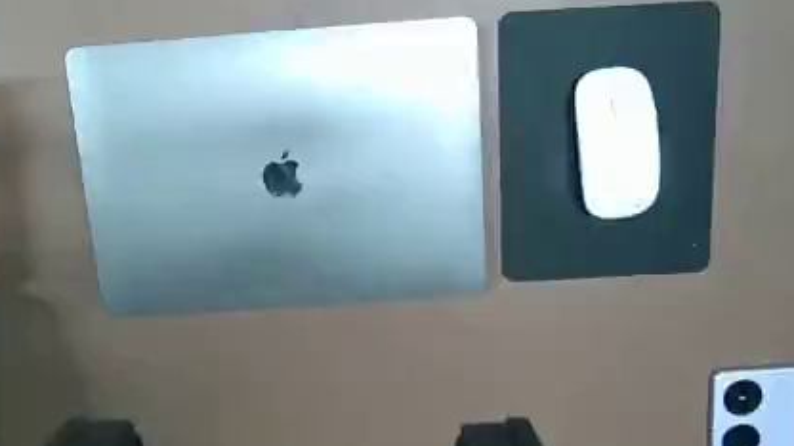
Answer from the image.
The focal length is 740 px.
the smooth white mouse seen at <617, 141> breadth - 0.06 meters
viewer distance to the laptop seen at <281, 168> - 0.57 meters
